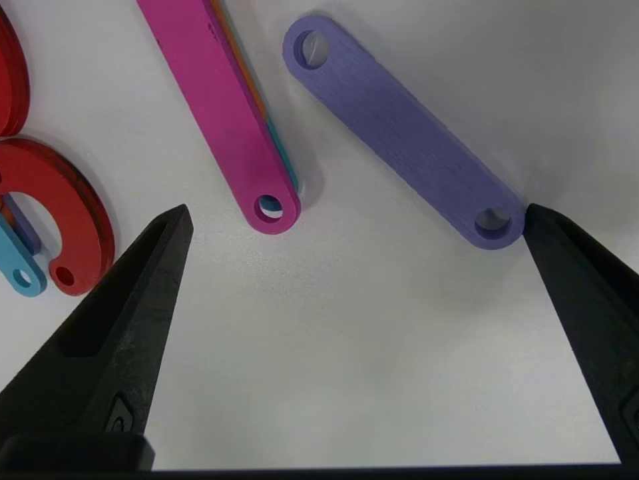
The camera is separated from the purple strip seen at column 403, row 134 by 5 in.
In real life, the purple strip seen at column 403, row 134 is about 3 in long.
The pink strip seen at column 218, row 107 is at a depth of 5 in.
